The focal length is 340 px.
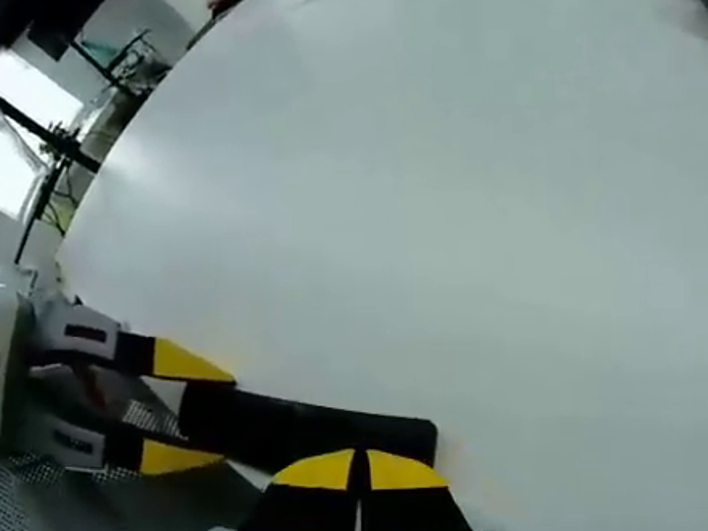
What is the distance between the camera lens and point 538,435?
0.104 m

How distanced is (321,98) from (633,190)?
23.7 cm

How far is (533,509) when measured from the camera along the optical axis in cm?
9.1

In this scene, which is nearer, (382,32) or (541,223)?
(541,223)

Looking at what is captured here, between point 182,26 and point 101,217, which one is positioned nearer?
point 101,217

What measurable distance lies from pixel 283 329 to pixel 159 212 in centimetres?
23.6

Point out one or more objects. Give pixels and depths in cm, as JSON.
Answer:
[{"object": "remote", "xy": [305, 429], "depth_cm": 13.2}]

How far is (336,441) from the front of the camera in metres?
0.126

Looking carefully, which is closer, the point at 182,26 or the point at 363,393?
the point at 363,393

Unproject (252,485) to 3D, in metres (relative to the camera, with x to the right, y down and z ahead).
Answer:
(-0.053, 0.113, 0.143)

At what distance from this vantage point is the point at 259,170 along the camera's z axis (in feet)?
0.831

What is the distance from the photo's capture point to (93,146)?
1527 millimetres

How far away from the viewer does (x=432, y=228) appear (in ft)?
0.536

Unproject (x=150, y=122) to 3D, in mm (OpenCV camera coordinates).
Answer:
(-392, -284, 528)

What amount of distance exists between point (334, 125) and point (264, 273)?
0.120 metres

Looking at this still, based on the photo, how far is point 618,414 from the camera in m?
0.091

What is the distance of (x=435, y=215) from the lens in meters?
0.165

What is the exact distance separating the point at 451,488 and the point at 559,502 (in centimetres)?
4.6
